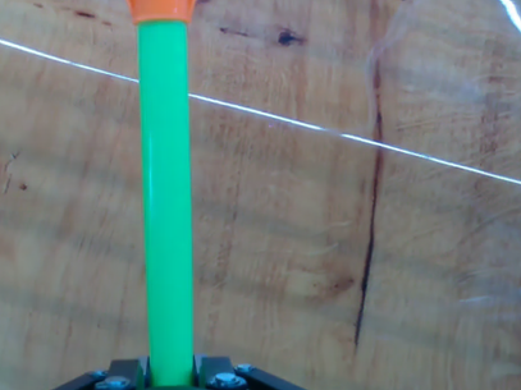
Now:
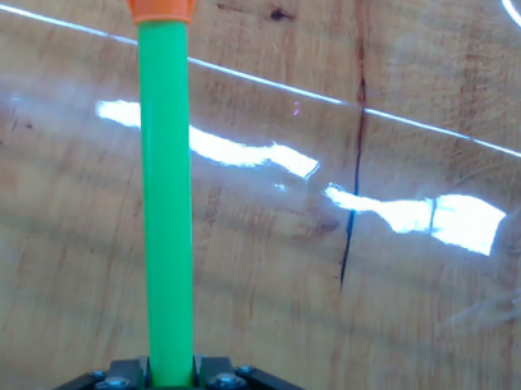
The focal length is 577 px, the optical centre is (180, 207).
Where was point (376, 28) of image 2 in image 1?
[394, 50]
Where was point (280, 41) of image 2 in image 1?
[290, 70]
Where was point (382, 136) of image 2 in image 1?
[399, 179]
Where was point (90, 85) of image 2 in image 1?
[86, 134]
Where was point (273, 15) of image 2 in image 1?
[281, 39]
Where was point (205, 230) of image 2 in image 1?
[215, 296]
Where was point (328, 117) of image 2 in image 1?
[342, 159]
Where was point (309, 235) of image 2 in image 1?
[322, 295]
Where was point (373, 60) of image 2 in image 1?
[389, 88]
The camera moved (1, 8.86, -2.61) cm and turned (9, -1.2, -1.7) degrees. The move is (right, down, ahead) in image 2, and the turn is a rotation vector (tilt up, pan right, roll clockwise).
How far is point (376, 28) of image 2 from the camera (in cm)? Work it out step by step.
Match in image 1: (394, 50)
Lens distortion: small
Corrected for the turn = (394, 50) rotated by (-9, 1.2, 1.7) degrees = (405, 150)
Parallax in y = 150 − 28 = 122 px
Pixels from centre = 150 − 207 = -57 px
Depth = (focal length × move down − pixels from centre × move ahead) / parallax = (577 × 8.86 − (-57) × (-2.61)) / 122 = (5112.22 − 148.77) / 122 = 4963.45 / 122 = 40.7 cm
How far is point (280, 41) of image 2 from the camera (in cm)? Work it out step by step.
Match in image 1: (290, 70)
Lens distortion: small
Corrected for the turn = (290, 70) rotated by (-9, 1.2, 1.7) degrees = (302, 166)
Parallax in y = 166 − 41 = 125 px
Pixels from centre = 166 − 207 = -41 px
Depth = (focal length × move down − pixels from centre × move ahead) / parallax = (577 × 8.86 − (-41) × (-2.61)) / 125 = (5112.22 − 107.01) / 125 = 5005.21 / 125 = 40.0 cm
